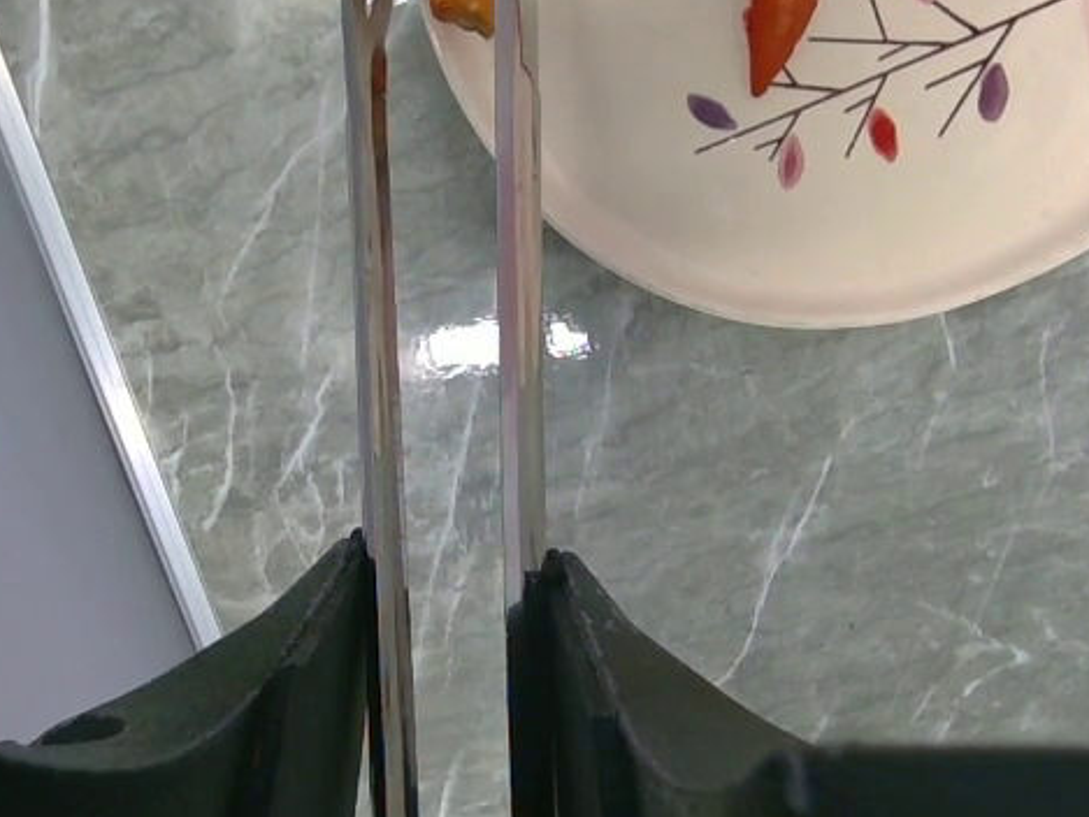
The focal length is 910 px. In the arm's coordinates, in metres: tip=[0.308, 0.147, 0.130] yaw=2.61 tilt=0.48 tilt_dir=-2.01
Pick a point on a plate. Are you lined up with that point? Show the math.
Plate: pixel (1018, 68)
Going straight down, the gripper lands at: (504, 353)
Offset right in the image ≈ 0.123 m
Offset up in the image ≈ 0.077 m
Image right, in the arm's axes = (cos(yaw), sin(yaw)) = (cos(2.61), sin(2.61)) = (-0.862, 0.507)
Image up, in the arm's axes = (-sin(yaw), cos(yaw)) = (-0.507, -0.862)
Move = offset right × image right + offset up × image up = 0.123 × (-0.862, 0.507) + 0.077 × (-0.507, -0.862) = (-0.145, -0.004) m
Goal = tip + move = (0.308, 0.147) + (-0.145, -0.004) = (0.163, 0.143) m
Distance to move = √((-0.145)² + (-0.004)²) = 0.145 m
Lined up (within 0.02 m)? 0.145 ≥ 0.02, so no
